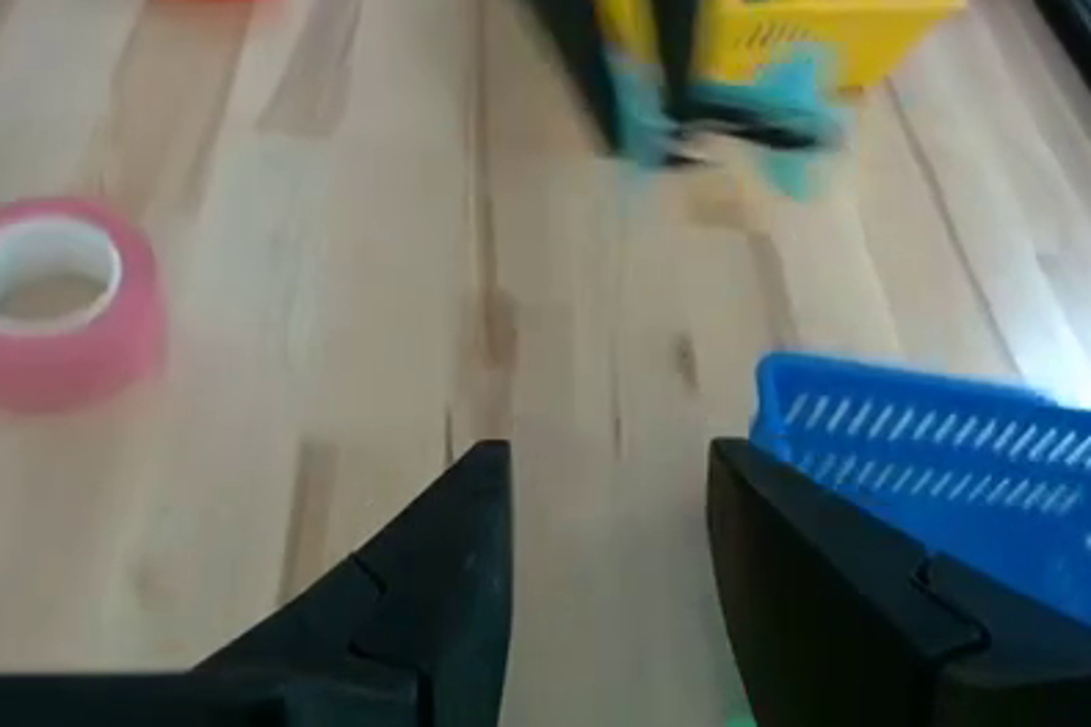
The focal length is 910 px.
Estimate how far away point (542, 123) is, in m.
0.377
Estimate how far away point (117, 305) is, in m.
0.252
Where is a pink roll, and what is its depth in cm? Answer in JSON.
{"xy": [37, 363], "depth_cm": 24.0}
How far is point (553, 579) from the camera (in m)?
0.258
